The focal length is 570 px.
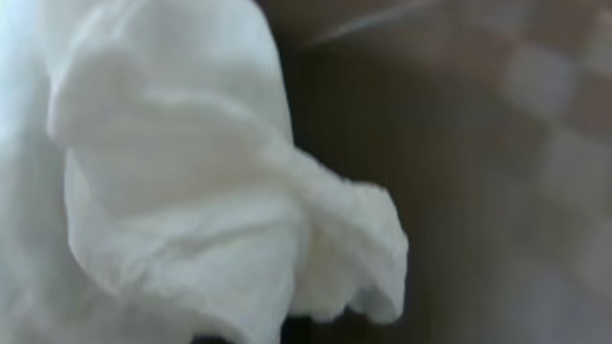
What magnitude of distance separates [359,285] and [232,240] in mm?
25

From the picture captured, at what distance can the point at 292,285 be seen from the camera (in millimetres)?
87

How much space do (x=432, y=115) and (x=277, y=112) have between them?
0.037 meters

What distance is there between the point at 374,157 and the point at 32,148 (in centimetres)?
6.5

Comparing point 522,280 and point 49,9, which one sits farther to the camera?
point 522,280

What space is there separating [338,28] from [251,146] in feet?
0.136

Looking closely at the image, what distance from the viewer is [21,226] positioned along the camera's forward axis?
0.096m

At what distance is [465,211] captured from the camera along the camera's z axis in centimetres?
11.4

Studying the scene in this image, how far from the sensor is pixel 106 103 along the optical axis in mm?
84

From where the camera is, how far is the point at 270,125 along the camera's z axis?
0.091 m

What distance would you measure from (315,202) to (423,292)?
0.037m

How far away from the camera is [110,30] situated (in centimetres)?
8.4

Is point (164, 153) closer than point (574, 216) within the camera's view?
Yes

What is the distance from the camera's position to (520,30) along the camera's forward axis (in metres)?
0.117

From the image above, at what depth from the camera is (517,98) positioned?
0.380ft

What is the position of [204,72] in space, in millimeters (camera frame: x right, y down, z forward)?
(-16, -16, 88)

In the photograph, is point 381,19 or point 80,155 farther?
point 381,19

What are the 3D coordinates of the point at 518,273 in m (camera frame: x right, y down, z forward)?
(0.040, 0.019, 0.114)

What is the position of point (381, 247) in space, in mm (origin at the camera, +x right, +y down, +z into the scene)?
(12, 12, 94)

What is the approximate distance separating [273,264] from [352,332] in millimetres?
36

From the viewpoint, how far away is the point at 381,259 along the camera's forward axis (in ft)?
0.312
